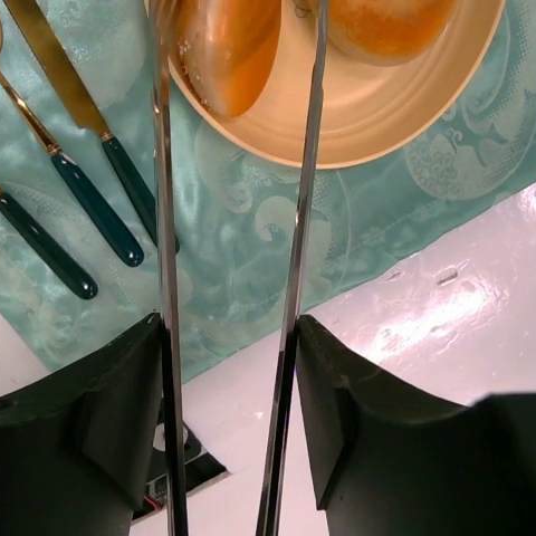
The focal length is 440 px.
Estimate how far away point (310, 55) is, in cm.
25.4
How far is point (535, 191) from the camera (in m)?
0.320
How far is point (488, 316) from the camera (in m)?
0.359
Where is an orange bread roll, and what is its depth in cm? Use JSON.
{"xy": [229, 50], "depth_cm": 20.3}
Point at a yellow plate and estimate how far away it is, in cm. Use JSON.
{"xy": [376, 117], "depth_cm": 26.7}
